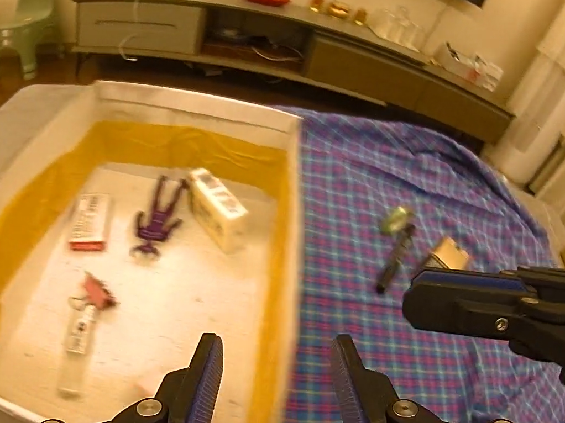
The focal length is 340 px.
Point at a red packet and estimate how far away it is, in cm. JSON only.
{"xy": [90, 223], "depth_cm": 31.1}
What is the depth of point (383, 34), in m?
1.364
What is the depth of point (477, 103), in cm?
138.9
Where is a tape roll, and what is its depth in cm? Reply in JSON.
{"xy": [397, 221], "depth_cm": 42.1}
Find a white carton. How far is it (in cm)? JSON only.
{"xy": [218, 210], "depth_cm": 31.1}
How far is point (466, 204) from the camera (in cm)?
49.9
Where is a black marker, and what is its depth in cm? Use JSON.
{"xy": [395, 262], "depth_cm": 38.3}
